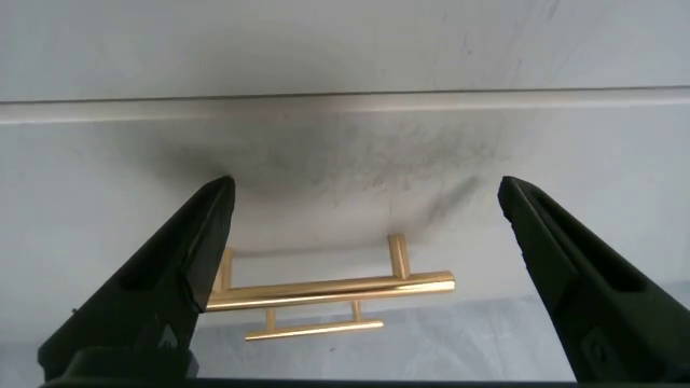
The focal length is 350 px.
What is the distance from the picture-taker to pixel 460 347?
578mm

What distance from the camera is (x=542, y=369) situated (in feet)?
1.988
